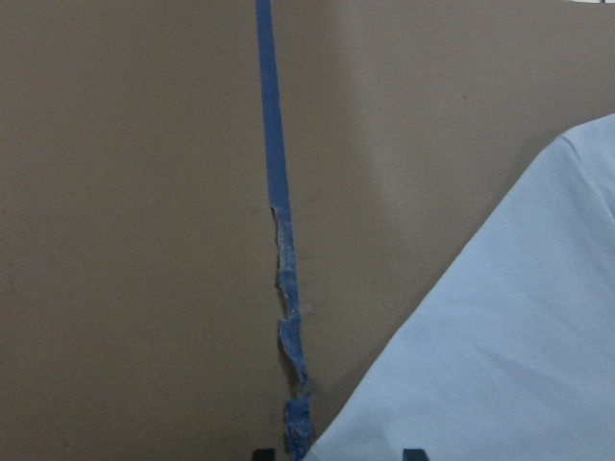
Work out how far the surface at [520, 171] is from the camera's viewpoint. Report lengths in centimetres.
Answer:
around 25.2 centimeters
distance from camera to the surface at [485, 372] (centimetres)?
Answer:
around 18.6 centimeters
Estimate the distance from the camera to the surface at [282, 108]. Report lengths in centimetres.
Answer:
around 25.4 centimeters
